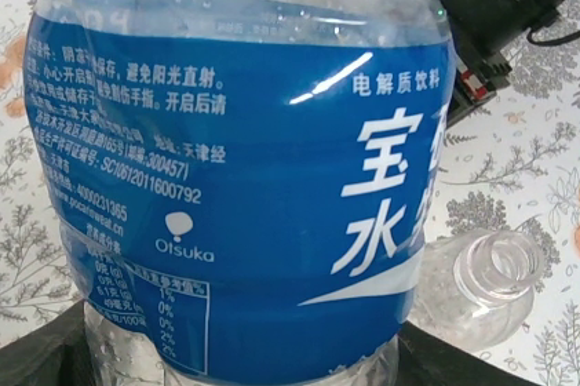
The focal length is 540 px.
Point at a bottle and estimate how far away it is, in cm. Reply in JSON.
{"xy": [239, 70], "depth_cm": 5.6}
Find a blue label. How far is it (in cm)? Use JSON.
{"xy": [239, 184], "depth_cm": 6.1}
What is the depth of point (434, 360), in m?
0.089
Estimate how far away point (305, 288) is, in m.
0.068
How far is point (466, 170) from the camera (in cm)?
42.9
